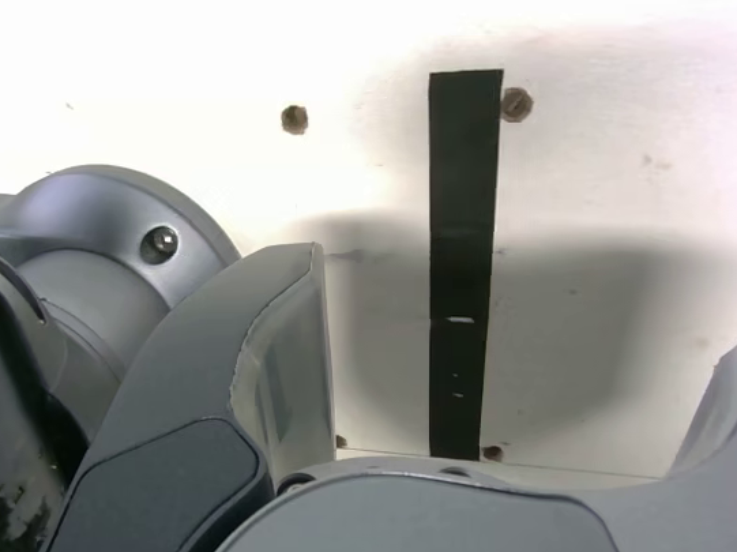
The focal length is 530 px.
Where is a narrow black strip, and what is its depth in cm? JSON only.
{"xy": [463, 98], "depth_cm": 15.1}
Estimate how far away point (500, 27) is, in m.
0.140
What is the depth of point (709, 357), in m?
0.174
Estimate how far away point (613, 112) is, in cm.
14.5
